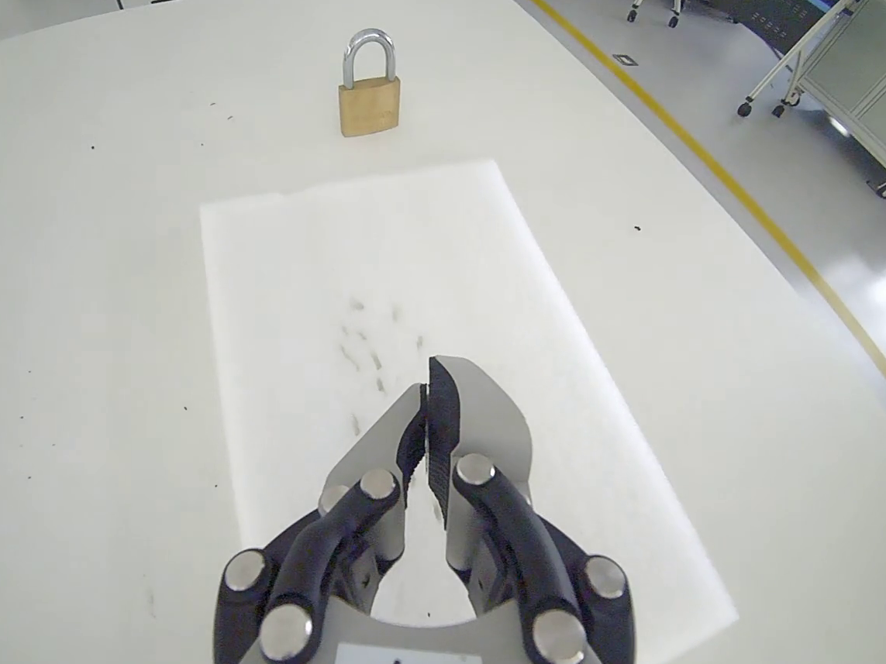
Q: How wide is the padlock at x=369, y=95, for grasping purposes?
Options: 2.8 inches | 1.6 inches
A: 1.6 inches
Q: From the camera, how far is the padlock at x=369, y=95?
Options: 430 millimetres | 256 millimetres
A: 256 millimetres
